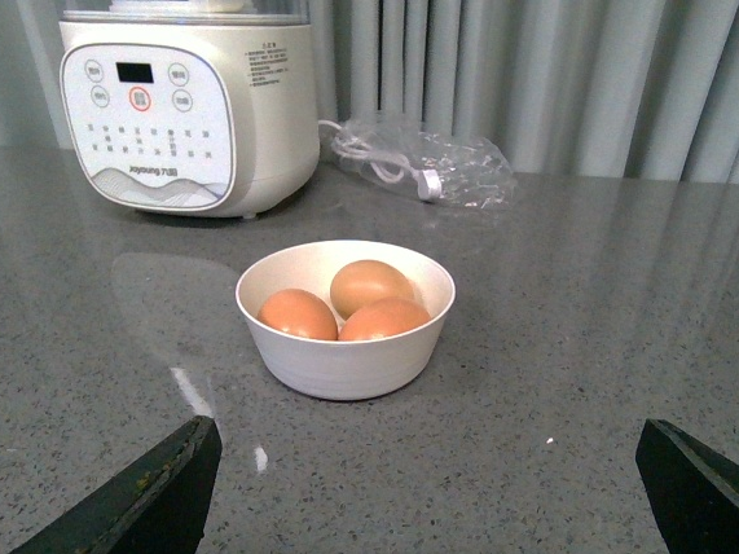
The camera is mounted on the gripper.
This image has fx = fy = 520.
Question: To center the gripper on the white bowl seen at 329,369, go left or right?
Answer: Left!

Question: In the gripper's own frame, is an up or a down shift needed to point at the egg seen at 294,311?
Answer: To aim directly at the egg seen at 294,311, the end effector must shift, in its own frame, down.

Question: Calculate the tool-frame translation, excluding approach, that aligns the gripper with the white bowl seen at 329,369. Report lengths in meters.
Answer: It's 0.032 meters left and 0.078 meters down in the gripper's frame.

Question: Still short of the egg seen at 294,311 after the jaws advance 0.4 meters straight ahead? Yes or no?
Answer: no

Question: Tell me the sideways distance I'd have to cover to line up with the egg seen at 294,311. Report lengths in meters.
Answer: That's 0.052 meters left.

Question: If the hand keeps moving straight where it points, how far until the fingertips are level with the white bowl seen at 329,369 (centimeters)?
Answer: 12.8 centimeters or so.

